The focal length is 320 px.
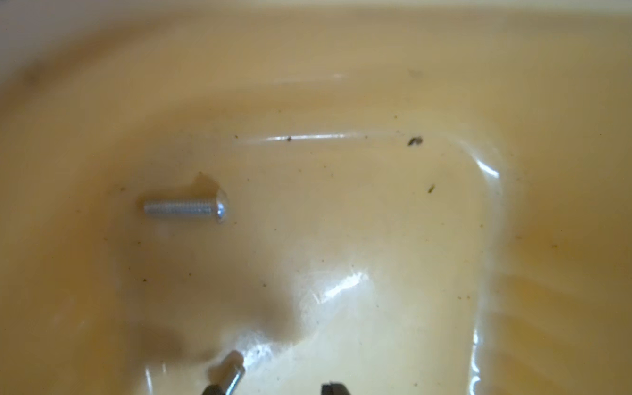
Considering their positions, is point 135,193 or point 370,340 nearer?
point 135,193

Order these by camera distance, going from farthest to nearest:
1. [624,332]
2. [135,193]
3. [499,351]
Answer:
[499,351], [624,332], [135,193]

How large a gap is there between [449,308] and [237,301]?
8.3 centimetres

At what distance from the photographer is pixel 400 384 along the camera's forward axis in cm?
13.0

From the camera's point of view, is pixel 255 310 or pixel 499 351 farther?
pixel 499 351

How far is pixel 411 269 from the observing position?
122mm

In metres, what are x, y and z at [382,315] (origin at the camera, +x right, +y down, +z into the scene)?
(0.024, 0.042, 0.122)

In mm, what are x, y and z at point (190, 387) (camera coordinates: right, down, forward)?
(-44, 63, 102)

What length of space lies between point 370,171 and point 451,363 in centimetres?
8.6

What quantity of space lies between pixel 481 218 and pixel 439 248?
1.9 centimetres

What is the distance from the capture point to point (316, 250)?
0.358 feet

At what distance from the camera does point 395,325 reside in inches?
4.90

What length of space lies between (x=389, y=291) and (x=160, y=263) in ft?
0.267

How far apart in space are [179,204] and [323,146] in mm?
48

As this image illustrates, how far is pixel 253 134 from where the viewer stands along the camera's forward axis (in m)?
0.096

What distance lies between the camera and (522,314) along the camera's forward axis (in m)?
0.131

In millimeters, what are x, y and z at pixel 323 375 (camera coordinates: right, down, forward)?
(2, 64, 118)

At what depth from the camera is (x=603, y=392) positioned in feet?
0.371

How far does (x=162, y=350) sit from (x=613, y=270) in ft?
0.475

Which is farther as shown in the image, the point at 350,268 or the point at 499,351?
the point at 499,351

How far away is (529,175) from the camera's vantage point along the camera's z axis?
123mm

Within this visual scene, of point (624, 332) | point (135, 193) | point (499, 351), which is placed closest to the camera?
point (135, 193)

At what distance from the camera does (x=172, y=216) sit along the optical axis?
0.092 m
